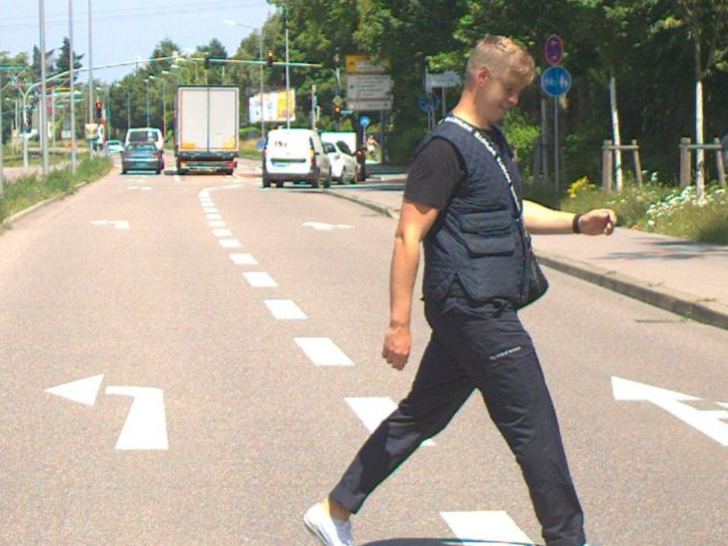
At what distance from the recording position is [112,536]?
503 inches

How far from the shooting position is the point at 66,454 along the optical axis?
1612 centimetres

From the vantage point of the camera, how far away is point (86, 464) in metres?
15.6

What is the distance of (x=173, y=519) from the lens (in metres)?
13.3

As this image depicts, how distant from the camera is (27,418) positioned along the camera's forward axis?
59.4 ft

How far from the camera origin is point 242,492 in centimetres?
1443

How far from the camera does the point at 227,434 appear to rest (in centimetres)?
1724

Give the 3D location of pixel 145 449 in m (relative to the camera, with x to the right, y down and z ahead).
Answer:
(-1.04, 0.83, 16.29)

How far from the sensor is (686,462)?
1590 centimetres

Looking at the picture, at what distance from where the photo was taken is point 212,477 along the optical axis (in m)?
15.1
